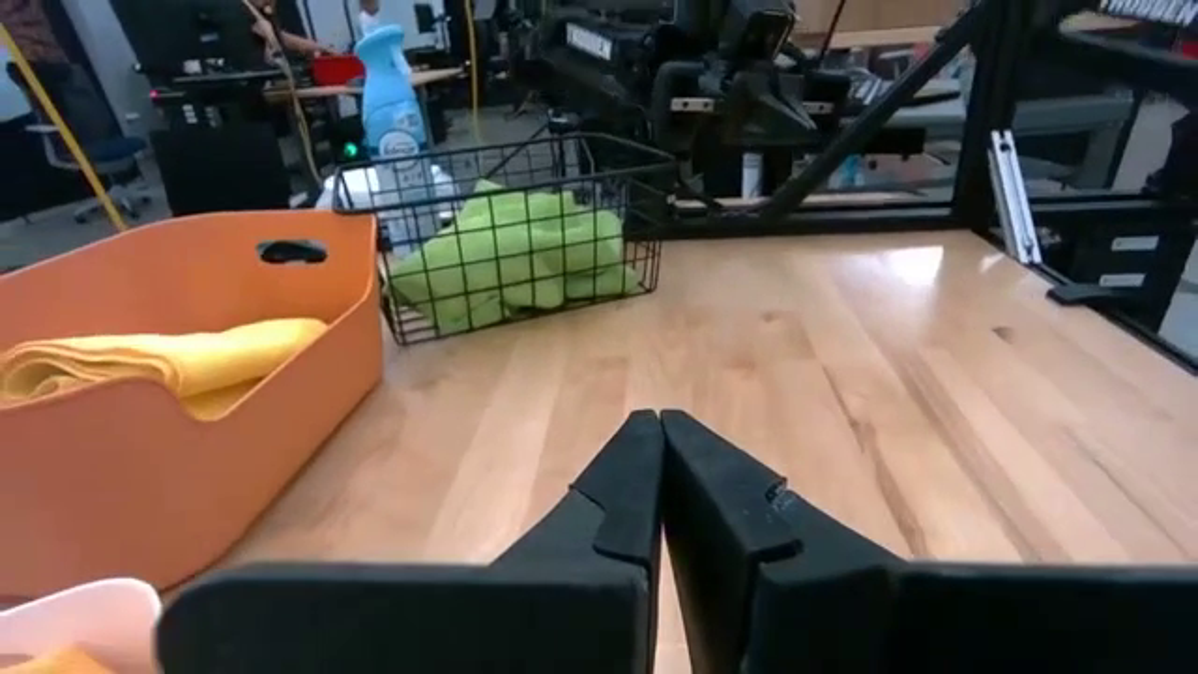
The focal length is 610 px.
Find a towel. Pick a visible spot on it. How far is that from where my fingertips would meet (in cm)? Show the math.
Where the fingertips would meet: pixel (660, 449), depth ≈ 11.0 cm
Towel: pixel (526, 255), depth ≈ 51.1 cm
Ahead = object depth - fingertip depth = 51.1 - 11.0 = 40.1 cm
Right of the fingertips ≈ -7.5 cm
Down from the fingertips ≈ -9.3 cm
Distance = √(ahead² + right² + down²) = √(40.1² + (-7.5)² + (-9.3)²) = 41.8 cm
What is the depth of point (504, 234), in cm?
49.5
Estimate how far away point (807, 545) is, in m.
0.061
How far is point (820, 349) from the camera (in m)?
0.467
